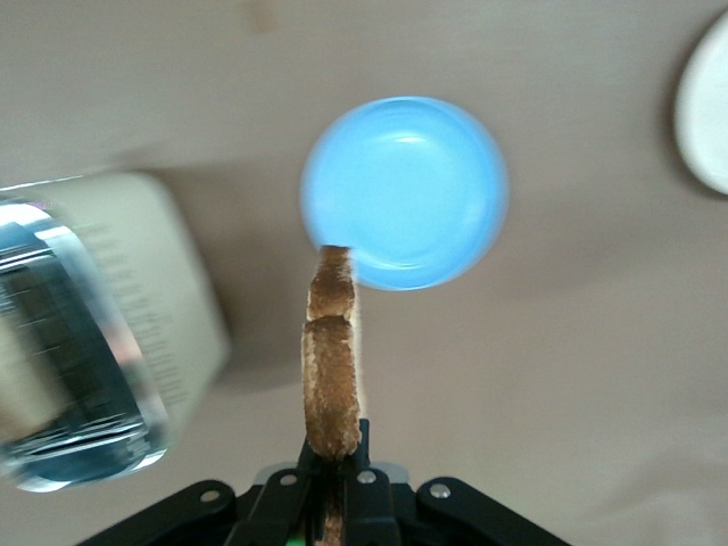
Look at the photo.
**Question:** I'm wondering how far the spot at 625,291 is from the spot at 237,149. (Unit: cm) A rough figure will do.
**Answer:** It's about 46 cm.

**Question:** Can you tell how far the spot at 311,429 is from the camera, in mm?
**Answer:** Looks like 139 mm.

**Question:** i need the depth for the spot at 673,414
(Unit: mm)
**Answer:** Depth: 563 mm.

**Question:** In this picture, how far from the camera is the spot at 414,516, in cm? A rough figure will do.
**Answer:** I'd estimate 11 cm.

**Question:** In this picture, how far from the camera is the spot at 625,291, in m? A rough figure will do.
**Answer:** Looks like 0.51 m.

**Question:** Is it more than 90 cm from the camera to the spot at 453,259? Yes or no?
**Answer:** No

